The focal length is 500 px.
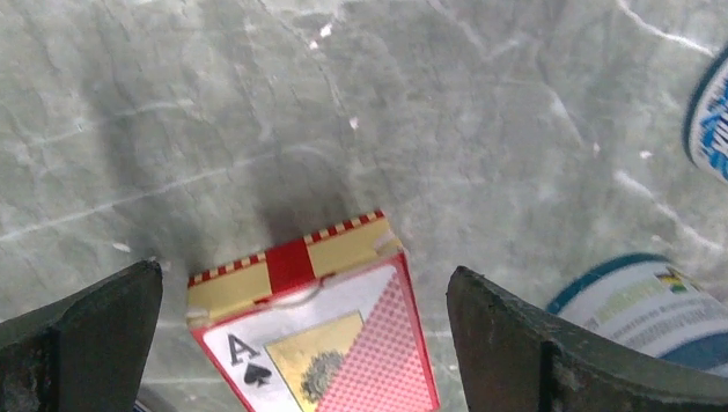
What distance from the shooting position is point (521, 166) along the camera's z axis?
6.46 inches

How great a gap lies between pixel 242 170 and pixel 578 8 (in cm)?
10.0

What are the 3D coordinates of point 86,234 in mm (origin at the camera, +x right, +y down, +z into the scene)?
(-78, 8, 134)

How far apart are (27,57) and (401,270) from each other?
0.356ft

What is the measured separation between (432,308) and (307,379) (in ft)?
0.18

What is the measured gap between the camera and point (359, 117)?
0.451 ft

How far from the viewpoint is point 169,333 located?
16.3cm

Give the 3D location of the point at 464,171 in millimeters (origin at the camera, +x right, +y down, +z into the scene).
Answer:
(31, -11, 159)

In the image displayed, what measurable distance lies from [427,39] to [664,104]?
87 mm

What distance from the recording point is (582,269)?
8.03 inches

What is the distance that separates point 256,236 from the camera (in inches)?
5.93

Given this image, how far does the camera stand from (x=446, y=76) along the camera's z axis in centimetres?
13.8

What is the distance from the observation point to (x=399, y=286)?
15.1 centimetres

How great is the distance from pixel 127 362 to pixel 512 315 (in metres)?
0.09

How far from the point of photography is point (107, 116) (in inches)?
4.62

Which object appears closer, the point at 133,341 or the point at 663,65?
the point at 133,341

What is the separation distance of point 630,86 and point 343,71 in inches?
3.56

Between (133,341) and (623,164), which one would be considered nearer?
(133,341)

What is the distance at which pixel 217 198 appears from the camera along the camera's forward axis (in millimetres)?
139

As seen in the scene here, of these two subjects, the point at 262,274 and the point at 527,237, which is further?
the point at 527,237

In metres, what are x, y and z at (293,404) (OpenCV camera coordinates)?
(-0.025, 0.069, 0.171)

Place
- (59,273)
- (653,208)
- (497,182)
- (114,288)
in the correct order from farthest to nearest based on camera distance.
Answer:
(653,208)
(497,182)
(59,273)
(114,288)

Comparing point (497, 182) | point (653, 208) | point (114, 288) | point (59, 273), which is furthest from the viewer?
point (653, 208)
